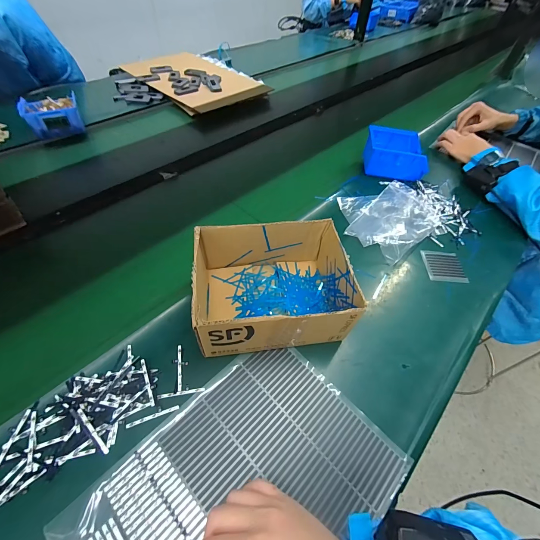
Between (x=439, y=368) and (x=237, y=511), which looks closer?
(x=237, y=511)

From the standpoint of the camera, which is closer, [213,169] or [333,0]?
[213,169]

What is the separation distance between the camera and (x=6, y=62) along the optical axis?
2.919ft

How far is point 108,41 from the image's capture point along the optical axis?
204.0 cm

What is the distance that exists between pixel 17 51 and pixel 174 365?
1.181m

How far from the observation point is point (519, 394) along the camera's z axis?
1.118 metres

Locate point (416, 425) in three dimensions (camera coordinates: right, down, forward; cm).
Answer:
(18.1, 19.2, 34.5)

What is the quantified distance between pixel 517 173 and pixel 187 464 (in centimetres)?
78.6

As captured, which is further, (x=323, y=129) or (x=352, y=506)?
(x=323, y=129)

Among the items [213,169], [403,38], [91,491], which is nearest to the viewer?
[91,491]

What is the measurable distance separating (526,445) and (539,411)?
0.166 metres

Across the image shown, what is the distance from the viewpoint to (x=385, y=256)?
0.499m

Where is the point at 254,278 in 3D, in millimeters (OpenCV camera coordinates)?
(-25, 13, 436)

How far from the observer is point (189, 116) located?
2.859 feet

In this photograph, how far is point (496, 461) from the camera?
962mm

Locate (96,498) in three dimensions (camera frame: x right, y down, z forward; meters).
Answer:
(-0.177, 0.232, 0.284)

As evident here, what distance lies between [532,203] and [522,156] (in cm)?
40.9

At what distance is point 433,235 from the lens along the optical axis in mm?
557

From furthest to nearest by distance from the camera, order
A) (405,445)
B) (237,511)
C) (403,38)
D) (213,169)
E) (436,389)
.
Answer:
(403,38)
(213,169)
(436,389)
(405,445)
(237,511)

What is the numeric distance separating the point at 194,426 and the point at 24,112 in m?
0.842

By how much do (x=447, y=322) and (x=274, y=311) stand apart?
279 mm

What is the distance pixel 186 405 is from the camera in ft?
1.115

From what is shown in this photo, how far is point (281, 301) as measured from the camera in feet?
1.388
